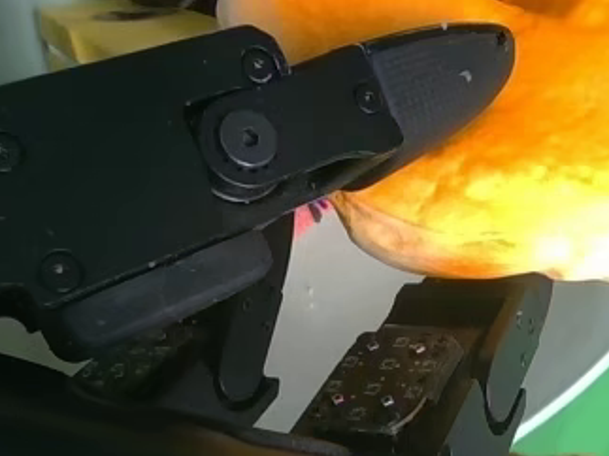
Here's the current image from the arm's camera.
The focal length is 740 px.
**Tell me the distance between the camera and pixel column 87, row 121. In metres, please. Tell me briefly.**
I'd say 0.077 metres.

**Tell me the distance from the viewpoint to pixel column 17, row 183. In metres, please. Tell me briefly.**
The depth is 0.073 metres.

**Now find how far pixel column 66, row 334 is from pixel column 16, row 170. In metres, please. Tell me briefly.**
About 0.016 metres.

